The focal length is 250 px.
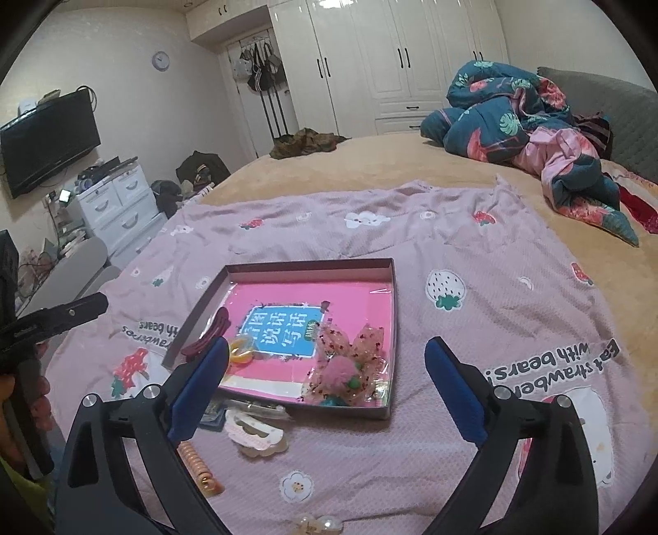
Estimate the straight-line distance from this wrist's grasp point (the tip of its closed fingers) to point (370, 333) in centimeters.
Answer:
15.8

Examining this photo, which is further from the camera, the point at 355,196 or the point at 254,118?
the point at 254,118

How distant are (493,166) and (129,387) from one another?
122.3cm

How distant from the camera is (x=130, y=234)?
121.6 centimetres

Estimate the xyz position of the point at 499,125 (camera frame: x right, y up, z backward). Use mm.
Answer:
(666, 558, -683)

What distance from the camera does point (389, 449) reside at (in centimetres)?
19.6

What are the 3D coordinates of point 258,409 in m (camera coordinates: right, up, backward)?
(-0.071, -0.145, -0.228)

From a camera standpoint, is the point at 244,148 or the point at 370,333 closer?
the point at 370,333

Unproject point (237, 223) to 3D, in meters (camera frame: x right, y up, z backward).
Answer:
(-0.243, 0.126, -0.648)

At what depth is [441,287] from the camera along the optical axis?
33.9cm

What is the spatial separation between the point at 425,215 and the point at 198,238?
60.0 cm

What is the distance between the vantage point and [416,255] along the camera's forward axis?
0.41 m

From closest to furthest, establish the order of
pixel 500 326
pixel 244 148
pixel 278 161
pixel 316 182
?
1. pixel 500 326
2. pixel 316 182
3. pixel 278 161
4. pixel 244 148

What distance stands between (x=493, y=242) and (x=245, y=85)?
3.51 m

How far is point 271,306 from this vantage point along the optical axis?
394 millimetres

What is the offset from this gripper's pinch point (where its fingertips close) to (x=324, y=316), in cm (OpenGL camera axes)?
(-0.5, -2.9, -22.6)

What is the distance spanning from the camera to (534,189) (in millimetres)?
570

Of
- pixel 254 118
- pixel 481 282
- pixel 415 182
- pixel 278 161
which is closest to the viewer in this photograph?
pixel 481 282

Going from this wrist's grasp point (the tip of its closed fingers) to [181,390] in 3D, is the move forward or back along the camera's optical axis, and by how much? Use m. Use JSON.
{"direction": "back", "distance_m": 0.061}

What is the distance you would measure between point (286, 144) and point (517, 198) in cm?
121.5

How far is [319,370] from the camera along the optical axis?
264 millimetres

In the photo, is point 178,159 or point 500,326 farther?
point 178,159

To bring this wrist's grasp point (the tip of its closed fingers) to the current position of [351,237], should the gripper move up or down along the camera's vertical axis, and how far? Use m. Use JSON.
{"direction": "up", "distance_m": 0.101}

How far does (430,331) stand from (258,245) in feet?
1.29

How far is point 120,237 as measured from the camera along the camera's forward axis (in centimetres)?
114.4

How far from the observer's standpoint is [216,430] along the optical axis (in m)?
0.24

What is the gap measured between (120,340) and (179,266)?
233 mm
